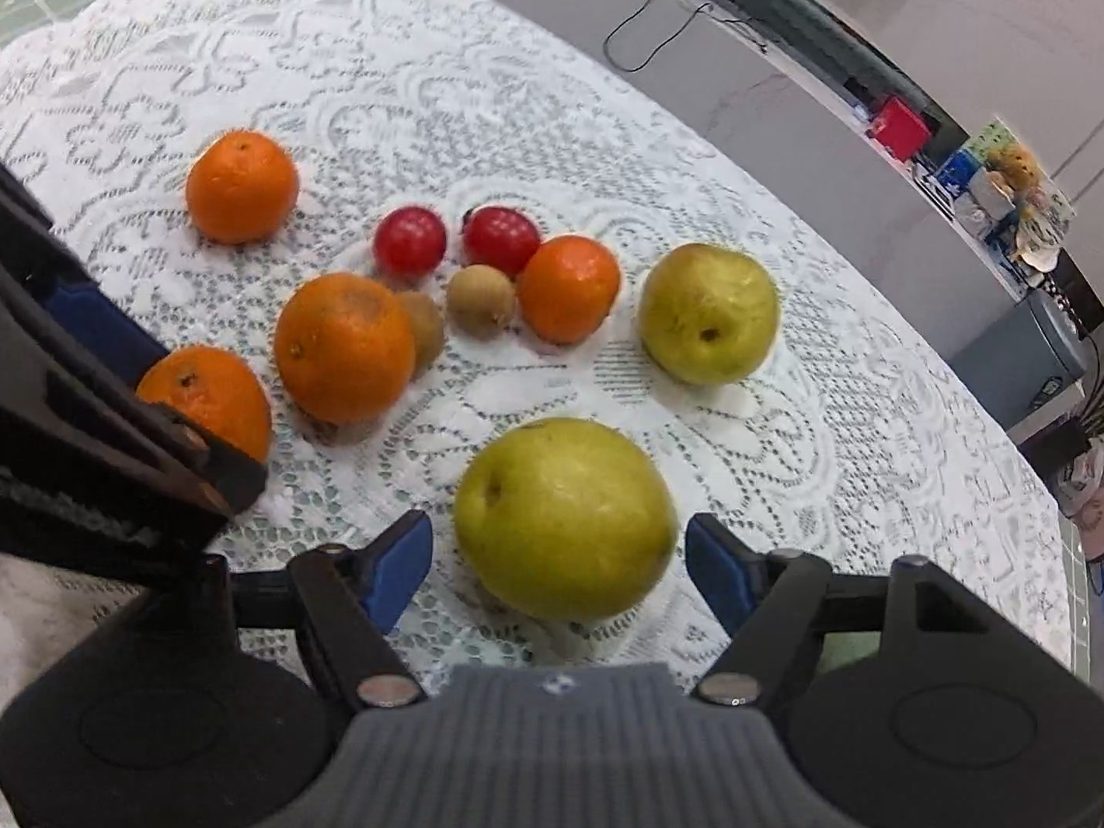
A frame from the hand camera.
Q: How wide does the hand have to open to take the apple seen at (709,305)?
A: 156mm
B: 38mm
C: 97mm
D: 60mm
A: D: 60mm
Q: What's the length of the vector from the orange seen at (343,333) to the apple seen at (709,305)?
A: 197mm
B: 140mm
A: B: 140mm
